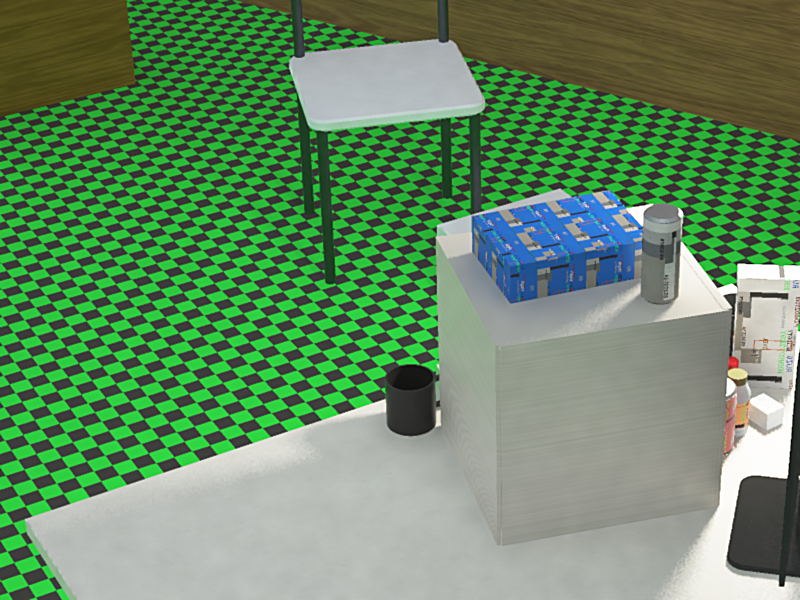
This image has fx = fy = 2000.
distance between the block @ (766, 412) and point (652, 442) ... 0.31 m
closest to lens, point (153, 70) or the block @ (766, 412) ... the block @ (766, 412)
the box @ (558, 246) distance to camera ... 2.77 m
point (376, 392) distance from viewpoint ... 4.63 m
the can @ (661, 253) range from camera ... 2.70 m
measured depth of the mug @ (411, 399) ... 3.05 m
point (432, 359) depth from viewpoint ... 4.74 m
